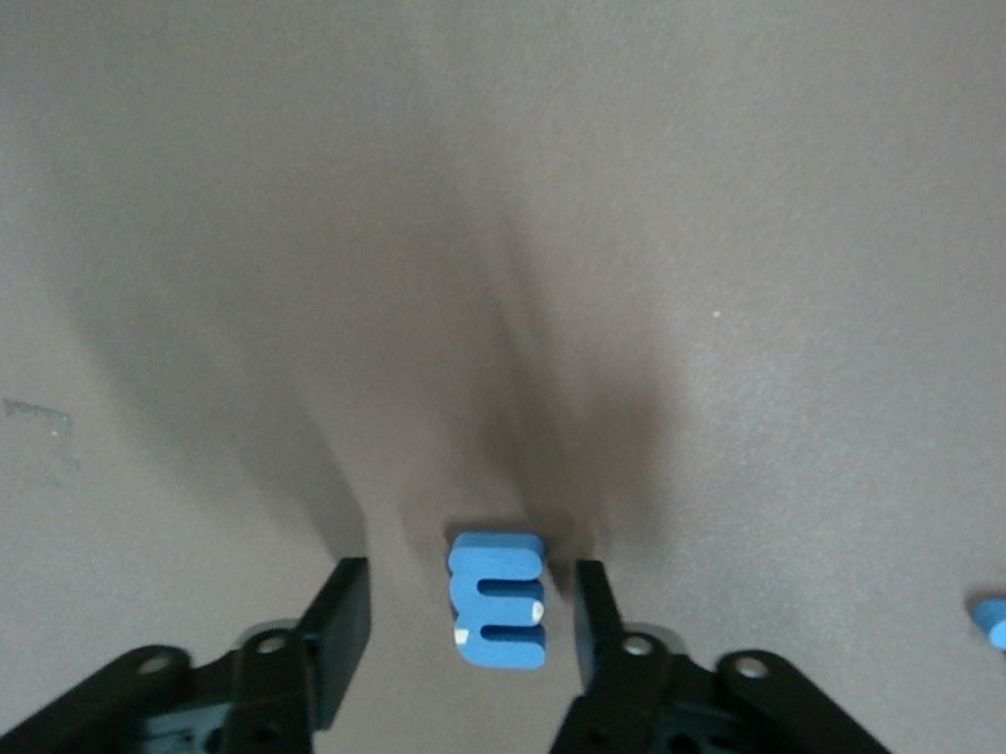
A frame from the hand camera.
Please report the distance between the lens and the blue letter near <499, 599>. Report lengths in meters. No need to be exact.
Roughly 0.16m.

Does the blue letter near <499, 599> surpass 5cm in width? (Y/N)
N.

